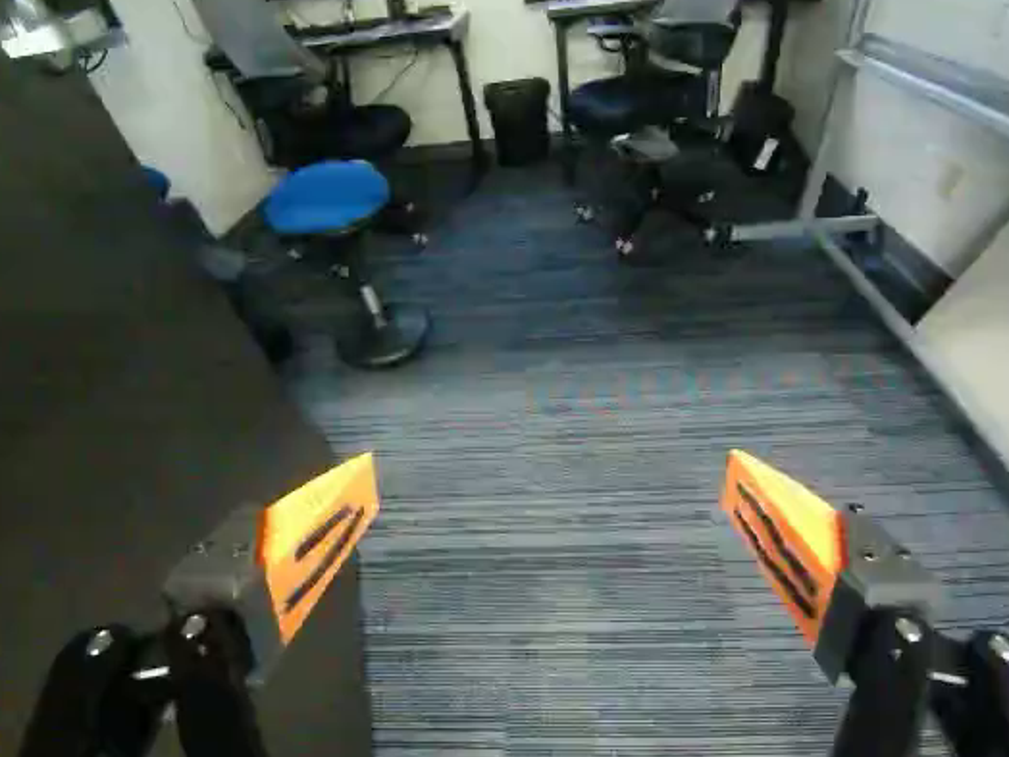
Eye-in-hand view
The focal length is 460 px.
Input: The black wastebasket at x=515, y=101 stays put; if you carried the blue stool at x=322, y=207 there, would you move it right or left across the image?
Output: right
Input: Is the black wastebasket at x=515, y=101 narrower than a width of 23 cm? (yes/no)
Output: no
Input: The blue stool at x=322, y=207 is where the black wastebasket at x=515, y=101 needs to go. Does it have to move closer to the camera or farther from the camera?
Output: closer
